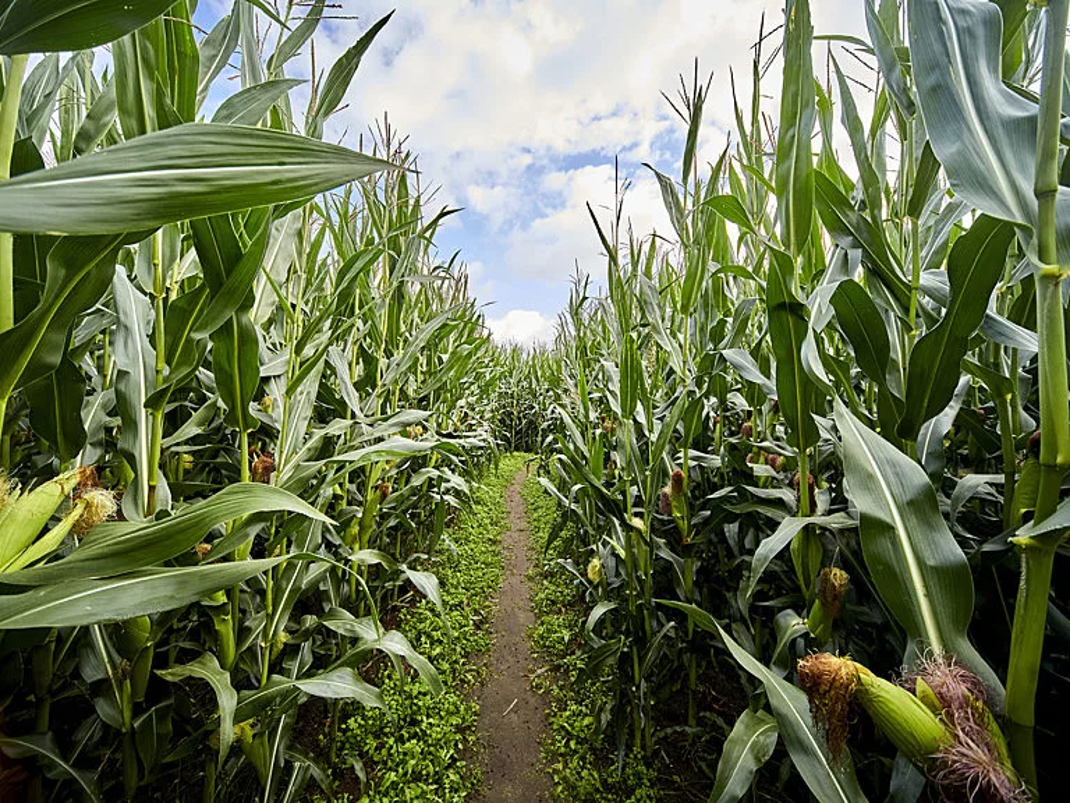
Prompt: How wide should I open the fingers to get around the green corn leaf located at (911, 549), in cm?
Response: 10.0 centimeters

